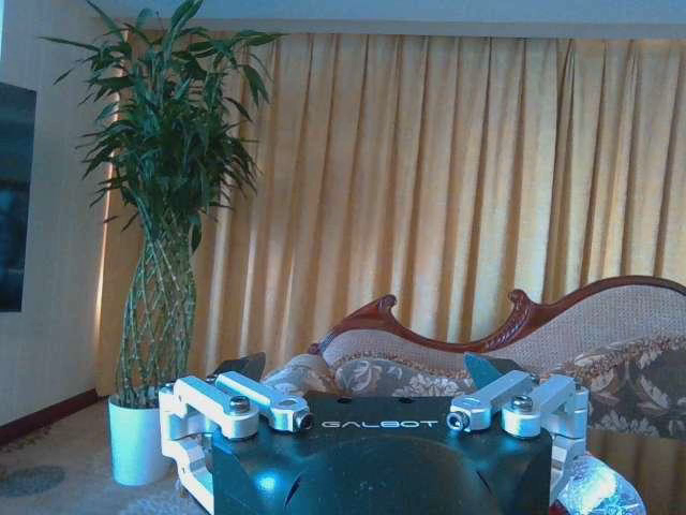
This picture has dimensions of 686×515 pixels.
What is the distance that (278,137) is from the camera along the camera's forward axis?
98.66 inches

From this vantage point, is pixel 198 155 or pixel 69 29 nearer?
pixel 198 155

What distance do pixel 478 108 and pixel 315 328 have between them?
1560mm

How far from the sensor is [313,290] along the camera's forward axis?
2.48 metres

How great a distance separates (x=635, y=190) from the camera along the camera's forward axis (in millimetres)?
2281

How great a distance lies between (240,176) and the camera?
82.44 inches

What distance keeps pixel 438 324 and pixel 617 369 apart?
0.98 metres

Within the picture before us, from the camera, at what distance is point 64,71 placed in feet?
6.88

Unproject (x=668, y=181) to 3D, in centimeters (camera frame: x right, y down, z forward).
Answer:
(175.0, -43.8, 225.6)

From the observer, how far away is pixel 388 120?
242.5 cm

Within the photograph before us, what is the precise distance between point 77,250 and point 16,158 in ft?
2.53

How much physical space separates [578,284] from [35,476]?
109.35 inches

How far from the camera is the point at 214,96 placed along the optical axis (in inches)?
75.62

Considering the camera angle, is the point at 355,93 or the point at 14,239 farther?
the point at 355,93

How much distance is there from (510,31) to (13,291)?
2.71 metres

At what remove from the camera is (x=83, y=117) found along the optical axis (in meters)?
2.36

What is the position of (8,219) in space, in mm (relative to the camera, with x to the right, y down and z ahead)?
(-1394, -180, 1730)

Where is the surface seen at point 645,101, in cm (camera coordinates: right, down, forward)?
(164.2, -88.0, 227.5)

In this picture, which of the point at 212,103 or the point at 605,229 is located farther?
the point at 605,229

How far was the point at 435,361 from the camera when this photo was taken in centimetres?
176.9

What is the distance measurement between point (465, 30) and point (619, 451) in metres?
2.31
